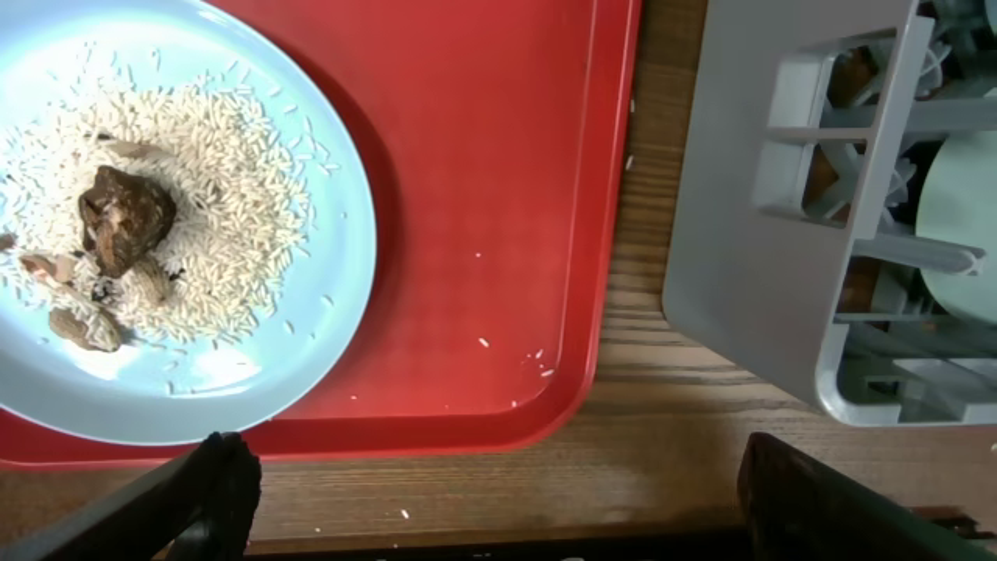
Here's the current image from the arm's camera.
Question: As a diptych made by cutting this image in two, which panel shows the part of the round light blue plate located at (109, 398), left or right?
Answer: left

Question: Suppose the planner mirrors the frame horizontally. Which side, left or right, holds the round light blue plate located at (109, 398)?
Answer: right

